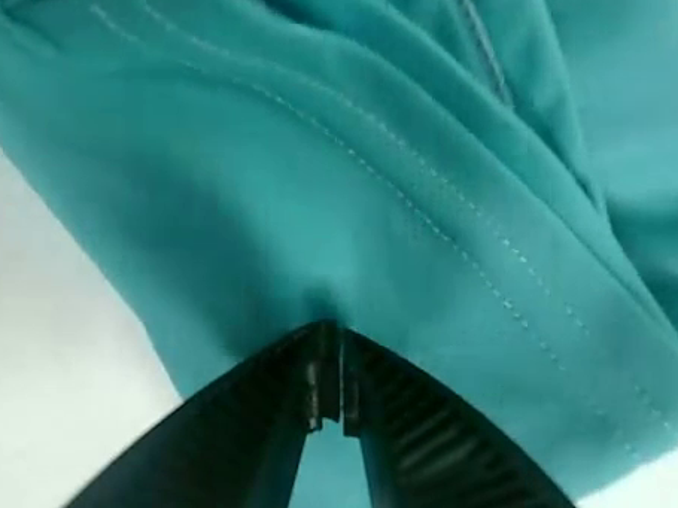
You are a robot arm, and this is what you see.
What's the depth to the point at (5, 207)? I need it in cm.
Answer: about 13.0 cm
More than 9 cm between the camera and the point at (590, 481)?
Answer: yes
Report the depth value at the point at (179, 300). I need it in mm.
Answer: about 135 mm
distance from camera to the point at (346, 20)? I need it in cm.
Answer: about 11.8 cm
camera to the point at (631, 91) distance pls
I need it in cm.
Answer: about 12.4 cm
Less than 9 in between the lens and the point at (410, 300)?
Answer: yes
